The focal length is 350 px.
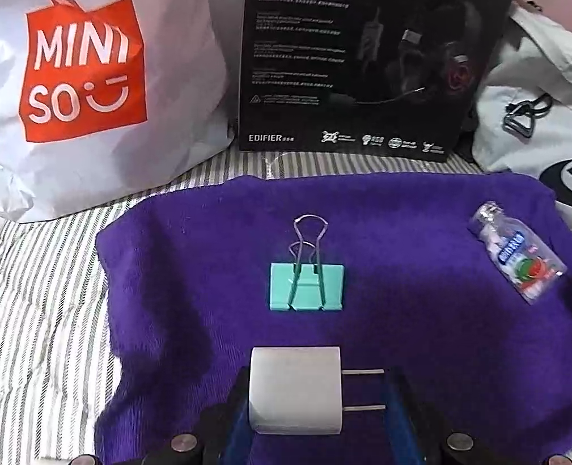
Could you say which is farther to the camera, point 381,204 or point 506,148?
point 506,148

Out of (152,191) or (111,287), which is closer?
(111,287)

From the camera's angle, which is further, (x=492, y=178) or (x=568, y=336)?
(x=492, y=178)

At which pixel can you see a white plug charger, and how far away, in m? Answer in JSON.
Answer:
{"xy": [295, 389], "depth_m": 0.094}

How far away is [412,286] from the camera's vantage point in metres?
0.212

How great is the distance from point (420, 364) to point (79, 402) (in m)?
0.197

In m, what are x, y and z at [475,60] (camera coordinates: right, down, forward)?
(0.157, -0.157, 0.244)

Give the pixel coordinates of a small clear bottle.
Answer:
[518,252]

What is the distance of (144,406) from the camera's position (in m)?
0.124

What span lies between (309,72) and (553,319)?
26.8 cm

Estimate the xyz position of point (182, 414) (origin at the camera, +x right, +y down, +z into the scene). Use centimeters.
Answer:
(-5.0, 8.1, 13.9)

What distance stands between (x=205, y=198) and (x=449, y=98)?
22.8 centimetres

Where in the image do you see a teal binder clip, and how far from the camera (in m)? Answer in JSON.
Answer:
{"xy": [307, 285], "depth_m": 0.193}

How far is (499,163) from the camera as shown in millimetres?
302

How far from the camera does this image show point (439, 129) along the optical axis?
30.0cm

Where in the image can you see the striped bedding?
[20, 347]

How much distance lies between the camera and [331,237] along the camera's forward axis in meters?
0.235

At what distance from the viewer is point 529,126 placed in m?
0.262

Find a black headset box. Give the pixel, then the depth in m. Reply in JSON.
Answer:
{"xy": [371, 30], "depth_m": 0.230}

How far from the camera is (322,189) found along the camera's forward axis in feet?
0.749

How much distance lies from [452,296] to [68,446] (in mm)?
253

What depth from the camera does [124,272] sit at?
17.2 cm

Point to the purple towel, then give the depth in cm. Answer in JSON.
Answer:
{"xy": [190, 302], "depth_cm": 19.1}
